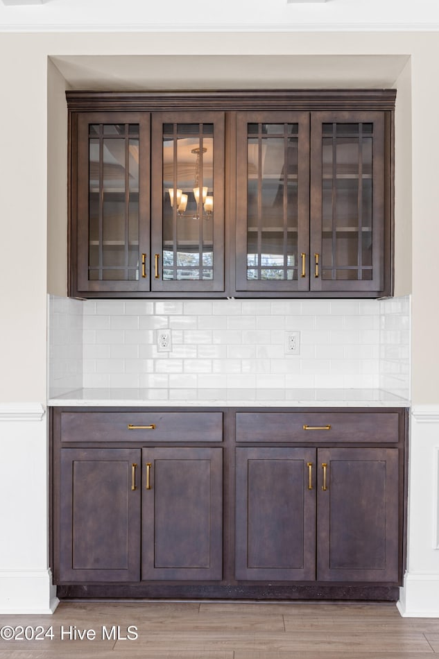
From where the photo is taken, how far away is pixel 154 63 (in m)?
2.52

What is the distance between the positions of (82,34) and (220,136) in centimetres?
76

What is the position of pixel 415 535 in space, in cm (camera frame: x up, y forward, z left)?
(-92, 251, -88)

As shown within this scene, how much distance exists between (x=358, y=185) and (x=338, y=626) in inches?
79.5

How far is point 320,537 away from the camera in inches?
99.6

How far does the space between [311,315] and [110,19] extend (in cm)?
175

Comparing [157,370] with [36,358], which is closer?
[36,358]

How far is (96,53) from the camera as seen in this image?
2473mm

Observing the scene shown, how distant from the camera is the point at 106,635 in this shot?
7.61ft

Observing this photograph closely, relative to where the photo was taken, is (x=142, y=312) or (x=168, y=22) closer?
(x=168, y=22)

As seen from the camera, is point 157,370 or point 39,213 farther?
point 157,370

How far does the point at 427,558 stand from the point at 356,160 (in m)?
1.89

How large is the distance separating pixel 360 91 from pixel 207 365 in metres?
1.60

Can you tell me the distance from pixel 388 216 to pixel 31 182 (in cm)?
170

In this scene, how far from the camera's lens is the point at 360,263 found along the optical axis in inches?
108

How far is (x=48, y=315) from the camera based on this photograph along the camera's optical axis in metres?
2.54

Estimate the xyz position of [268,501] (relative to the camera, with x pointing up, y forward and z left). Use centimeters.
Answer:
(-78, 254, -22)

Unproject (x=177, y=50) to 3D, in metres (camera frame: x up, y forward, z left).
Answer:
(1.23, 2.46, 0.18)

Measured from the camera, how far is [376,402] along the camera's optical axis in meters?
2.53

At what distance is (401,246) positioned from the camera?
2618 millimetres

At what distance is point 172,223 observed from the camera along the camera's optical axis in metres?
2.76
